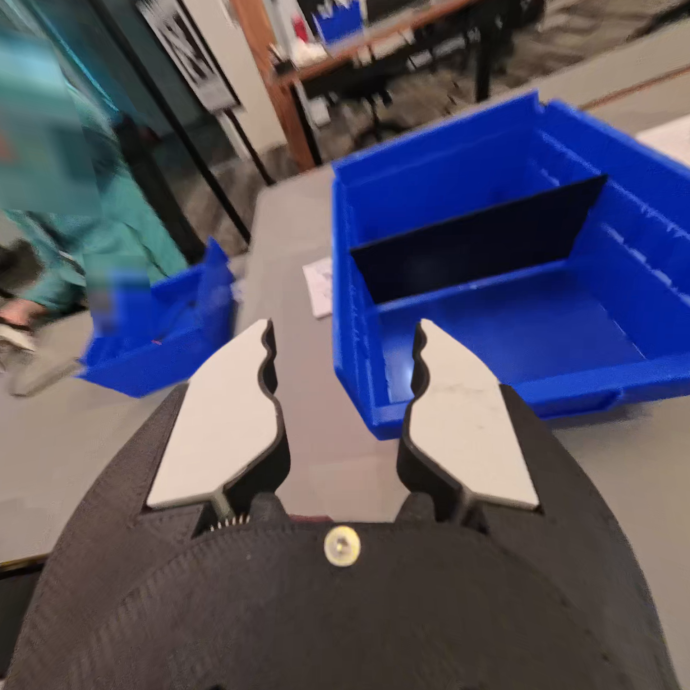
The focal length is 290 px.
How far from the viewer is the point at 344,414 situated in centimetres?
25.2

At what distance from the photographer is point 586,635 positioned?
0.04 metres

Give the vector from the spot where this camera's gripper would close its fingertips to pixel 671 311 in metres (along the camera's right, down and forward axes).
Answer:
(0.202, -0.011, 0.037)

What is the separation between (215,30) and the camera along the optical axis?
2771mm

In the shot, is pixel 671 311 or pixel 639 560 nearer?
pixel 639 560

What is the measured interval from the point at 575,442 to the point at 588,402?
4.6 centimetres

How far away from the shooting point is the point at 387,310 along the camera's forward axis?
0.30 metres

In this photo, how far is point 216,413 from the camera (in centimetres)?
7.9

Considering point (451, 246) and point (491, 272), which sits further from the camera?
point (491, 272)

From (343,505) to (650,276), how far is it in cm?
25.8

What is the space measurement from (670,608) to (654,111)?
0.54 meters

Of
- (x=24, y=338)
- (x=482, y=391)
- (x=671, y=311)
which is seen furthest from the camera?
(x=24, y=338)

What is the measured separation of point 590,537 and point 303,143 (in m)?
2.90

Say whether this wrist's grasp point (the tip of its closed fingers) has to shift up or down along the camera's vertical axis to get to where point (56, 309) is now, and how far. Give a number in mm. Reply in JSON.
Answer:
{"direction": "up", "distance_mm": 100}

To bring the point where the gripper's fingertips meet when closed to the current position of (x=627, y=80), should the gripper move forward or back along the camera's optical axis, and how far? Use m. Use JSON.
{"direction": "forward", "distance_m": 0.294}

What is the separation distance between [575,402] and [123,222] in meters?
1.10

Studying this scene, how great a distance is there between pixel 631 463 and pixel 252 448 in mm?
227

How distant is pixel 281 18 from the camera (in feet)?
8.91

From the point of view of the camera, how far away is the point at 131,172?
34.78 inches

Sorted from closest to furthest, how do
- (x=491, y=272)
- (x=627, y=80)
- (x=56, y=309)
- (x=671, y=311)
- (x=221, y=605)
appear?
(x=221, y=605) → (x=671, y=311) → (x=491, y=272) → (x=627, y=80) → (x=56, y=309)

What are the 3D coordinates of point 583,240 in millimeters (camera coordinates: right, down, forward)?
(200, -87, 243)

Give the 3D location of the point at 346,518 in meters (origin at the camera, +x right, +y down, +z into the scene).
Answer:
(0.001, 0.122, 0.204)

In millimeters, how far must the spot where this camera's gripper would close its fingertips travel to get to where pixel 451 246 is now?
159

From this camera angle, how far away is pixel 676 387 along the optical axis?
0.15 m

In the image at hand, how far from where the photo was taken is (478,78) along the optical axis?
1651 mm

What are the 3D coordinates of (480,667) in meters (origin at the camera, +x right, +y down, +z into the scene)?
(0.018, 0.042, 0.038)

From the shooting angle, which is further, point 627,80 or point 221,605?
point 627,80
